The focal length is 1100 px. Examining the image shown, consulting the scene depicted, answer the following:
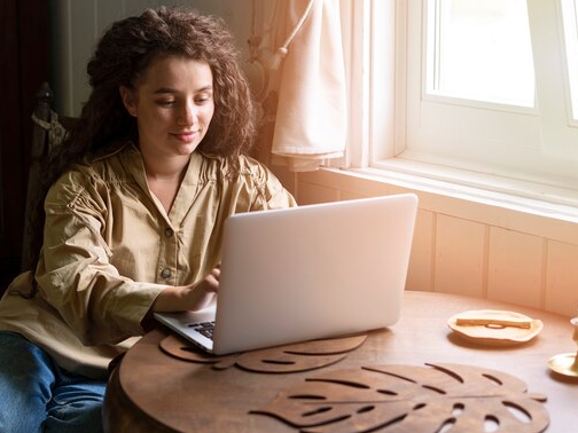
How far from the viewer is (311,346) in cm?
171

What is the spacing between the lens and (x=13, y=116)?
110 inches

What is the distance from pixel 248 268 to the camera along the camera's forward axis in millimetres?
1617

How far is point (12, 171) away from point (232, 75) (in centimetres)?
86

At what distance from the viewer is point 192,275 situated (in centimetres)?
215

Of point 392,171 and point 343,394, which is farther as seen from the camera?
point 392,171

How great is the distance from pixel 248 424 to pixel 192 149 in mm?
799

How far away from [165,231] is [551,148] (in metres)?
0.78

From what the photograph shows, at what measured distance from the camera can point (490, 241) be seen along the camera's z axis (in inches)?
82.7

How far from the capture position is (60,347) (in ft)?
6.66

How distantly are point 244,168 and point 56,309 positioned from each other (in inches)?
18.6

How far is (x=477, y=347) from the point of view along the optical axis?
1727 millimetres

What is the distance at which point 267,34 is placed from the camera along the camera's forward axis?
2.36m

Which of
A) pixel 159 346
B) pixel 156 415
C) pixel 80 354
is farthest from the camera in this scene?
pixel 80 354

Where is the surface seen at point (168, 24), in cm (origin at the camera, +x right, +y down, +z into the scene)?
(-24, -37, 214)

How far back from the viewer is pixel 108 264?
1.97 meters

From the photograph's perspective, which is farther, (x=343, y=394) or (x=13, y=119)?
(x=13, y=119)

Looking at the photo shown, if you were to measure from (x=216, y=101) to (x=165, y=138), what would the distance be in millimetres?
178

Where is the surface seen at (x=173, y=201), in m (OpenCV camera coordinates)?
(-0.23, -0.03, 2.16)

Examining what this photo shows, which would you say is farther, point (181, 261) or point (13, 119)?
point (13, 119)

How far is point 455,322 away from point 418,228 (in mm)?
454

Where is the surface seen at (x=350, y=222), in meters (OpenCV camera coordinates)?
(0.09, 0.01, 1.67)

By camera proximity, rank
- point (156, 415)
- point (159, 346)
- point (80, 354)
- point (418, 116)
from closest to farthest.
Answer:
point (156, 415), point (159, 346), point (80, 354), point (418, 116)
